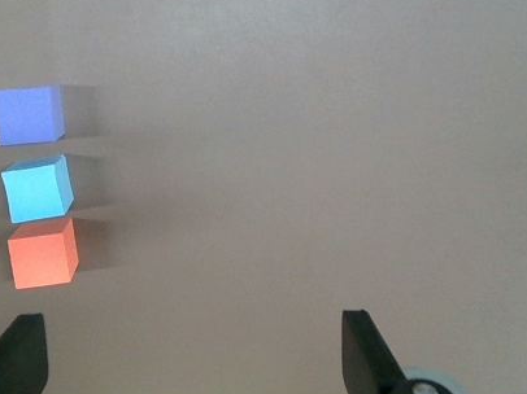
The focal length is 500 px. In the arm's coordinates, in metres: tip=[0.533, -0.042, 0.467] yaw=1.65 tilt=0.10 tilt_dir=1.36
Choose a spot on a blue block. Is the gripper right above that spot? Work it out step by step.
Blue block: pixel (38, 184)
Spot straight below the gripper: (177, 132)
Gap right in the picture ≈ -0.155 m
Gap up in the picture ≈ -0.046 m
Picture right, in the arm's axes = (cos(yaw), sin(yaw)) = (cos(1.65), sin(1.65)) = (-0.079, 0.997)
Picture up, in the arm's axes = (-sin(yaw), cos(yaw)) = (-0.997, -0.079)
Move = gap right × picture right + gap up × picture up = -0.155 × (-0.079, 0.997) + (-0.046) × (-0.997, -0.079) = (0.058, -0.151) m
New position = tip + move = (0.533, -0.042) + (0.058, -0.151) = (0.591, -0.193) m
Length of the move = √(0.058² + (-0.151)²) = 0.162 m
Lined up (within 0.02 m)? 0.162 ≥ 0.02, so no
